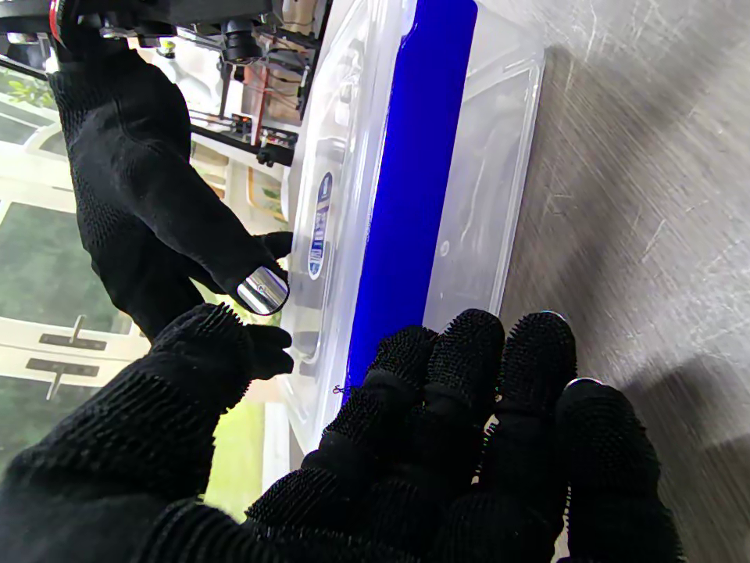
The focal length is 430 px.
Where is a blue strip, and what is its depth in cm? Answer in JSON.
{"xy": [431, 61], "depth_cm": 13.3}
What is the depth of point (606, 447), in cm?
8.8
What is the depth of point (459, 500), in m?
0.095
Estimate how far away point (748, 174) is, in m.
0.097
